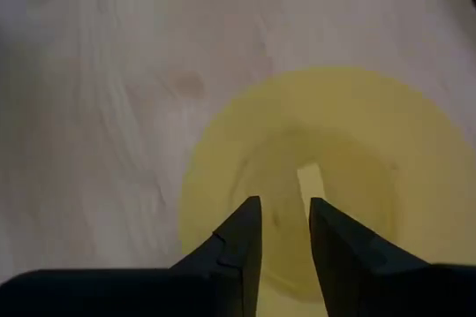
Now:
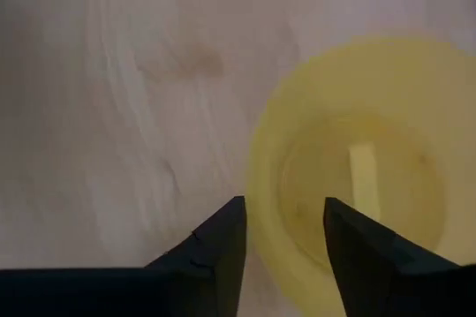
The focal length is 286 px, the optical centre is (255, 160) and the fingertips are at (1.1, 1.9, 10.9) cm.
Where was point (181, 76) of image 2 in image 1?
[165, 98]
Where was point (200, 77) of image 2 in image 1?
[183, 98]
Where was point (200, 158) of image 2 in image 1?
[183, 174]
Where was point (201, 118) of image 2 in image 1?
[183, 137]
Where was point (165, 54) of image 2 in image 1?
[152, 78]
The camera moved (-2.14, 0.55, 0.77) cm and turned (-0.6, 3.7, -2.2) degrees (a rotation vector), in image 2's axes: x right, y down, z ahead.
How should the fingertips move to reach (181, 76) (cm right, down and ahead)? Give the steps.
Match in image 1: (165, 98)
Lens distortion: small
Corrected for the turn = (165, 98) rotated by (0.6, -3.7, 2.2) degrees = (147, 90)
Disparity in x = 147 - 181 = -34 px
Pixels from centre = 147 - 255 = -108 px
Depth = (focal length * move right - pixels from centre * move ahead) / disparity = (286 * (-2.14) - (-108) * 0.77) / (-34) = (-612.04 - (-83.16)) / (-34) = -528.88 / (-34) = 15.6 cm
Right of the camera = (x - centre x) * depth / focal length = (181 - 255) * 15.6 / 286 = -4.0 cm
Down from the camera = (y - centre y) * depth / focal length = (76 - 160) * 15.6 / 286 = -4.6 cm
From the fingertips = (right, down, depth) - fingertips = (-4.0, -4.6, 15.6) - (1.1, 1.9, 10.9) = (-5.1, -6.5, 4.7) cm
Is that point where the fingertips would close? no
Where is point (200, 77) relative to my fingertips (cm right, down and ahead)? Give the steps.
Match in image 1: (183, 98)
Lens distortion: small
Corrected for the turn = (183, 98) rotated by (0.6, -3.7, 2.2) degrees = (165, 91)
Disparity in x = 165 - 200 = -35 px
Pixels from centre = 165 - 255 = -90 px
Depth = (focal length * move right - pixels from centre * move ahead) / disparity = (286 * (-2.14) - (-90) * 0.77) / (-35) = (-612.04 - (-69.3)) / (-35) = -542.74 / (-35) = 15.5 cm
Right of the camera = (x - centre x) * depth / focal length = (200 - 255) * 15.5 / 286 = -3.0 cm
Down from the camera = (y - centre y) * depth / focal length = (77 - 160) * 15.5 / 286 = -4.5 cm
From the fingertips = (right, down, depth) - fingertips = (-3.0, -4.5, 15.5) - (1.1, 1.9, 10.9) = (-4.1, -6.4, 4.6) cm
Is that point where the fingertips would close? no
